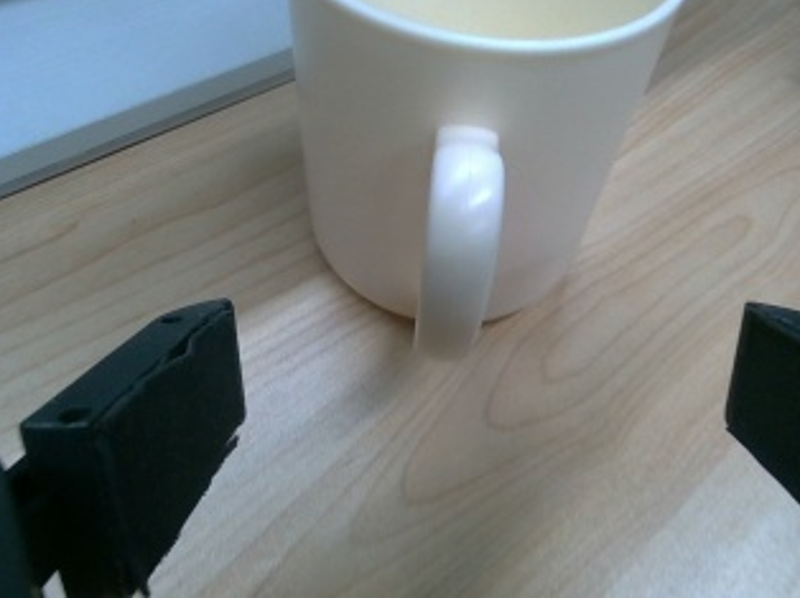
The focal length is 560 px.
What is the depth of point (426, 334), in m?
0.103
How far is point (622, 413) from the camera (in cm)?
15.4
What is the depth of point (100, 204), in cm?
17.8
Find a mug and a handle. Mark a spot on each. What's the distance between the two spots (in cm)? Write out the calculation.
Mug: at (475, 128), depth ≈ 10.0 cm
Handle: at (457, 237), depth ≈ 8.8 cm
Gap in the image plane ≈ 2.1 cm
Depth gap = 10.0 - 8.8 = 1.2 cm
Total distance = sqrt(gap in the image plane^2 + depth gap^2) = sqrt(2.1^2 + 1.2^2) = 2.4 cm
